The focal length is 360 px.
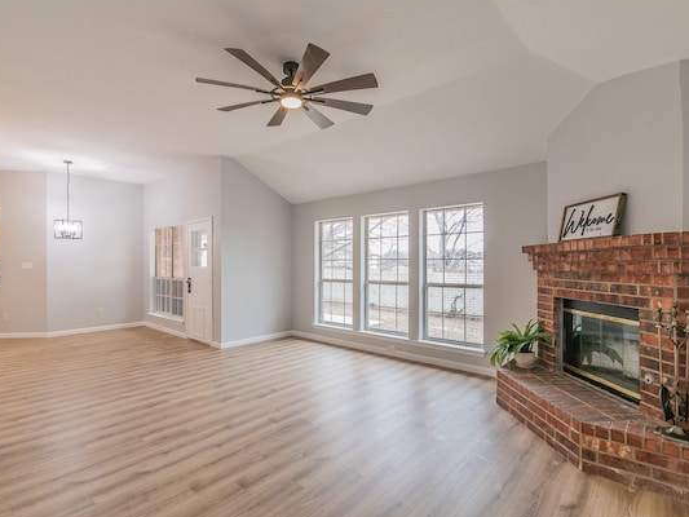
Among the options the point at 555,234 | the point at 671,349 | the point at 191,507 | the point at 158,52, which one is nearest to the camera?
the point at 191,507

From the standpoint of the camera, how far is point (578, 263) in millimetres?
3096

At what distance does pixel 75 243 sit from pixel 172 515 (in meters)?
6.82

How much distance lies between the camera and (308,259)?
6.58m

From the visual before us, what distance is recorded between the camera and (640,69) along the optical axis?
268 centimetres

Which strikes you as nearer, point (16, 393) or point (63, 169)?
point (16, 393)

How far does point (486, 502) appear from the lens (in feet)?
6.83

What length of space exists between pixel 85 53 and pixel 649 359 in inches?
186

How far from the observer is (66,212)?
6.88m

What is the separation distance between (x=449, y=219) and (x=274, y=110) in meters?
2.60

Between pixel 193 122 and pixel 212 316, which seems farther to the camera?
pixel 212 316

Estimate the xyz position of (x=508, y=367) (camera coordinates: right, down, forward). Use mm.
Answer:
(1612, 1074, 3575)

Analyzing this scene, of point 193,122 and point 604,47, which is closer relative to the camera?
point 604,47

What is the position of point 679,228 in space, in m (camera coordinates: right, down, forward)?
(2.21, -0.20, 2.42)

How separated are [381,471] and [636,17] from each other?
3.24m

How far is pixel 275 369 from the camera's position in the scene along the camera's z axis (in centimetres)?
466

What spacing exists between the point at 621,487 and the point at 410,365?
9.00 ft

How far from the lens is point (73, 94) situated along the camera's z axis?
11.6 ft

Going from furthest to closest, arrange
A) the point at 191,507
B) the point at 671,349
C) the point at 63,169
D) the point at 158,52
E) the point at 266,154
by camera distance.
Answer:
1. the point at 63,169
2. the point at 266,154
3. the point at 158,52
4. the point at 671,349
5. the point at 191,507

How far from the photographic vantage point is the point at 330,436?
2876mm

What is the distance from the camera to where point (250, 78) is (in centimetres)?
326

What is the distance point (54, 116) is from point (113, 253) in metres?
3.97

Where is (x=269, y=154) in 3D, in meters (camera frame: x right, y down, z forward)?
(-1.12, -1.55, 5.46)
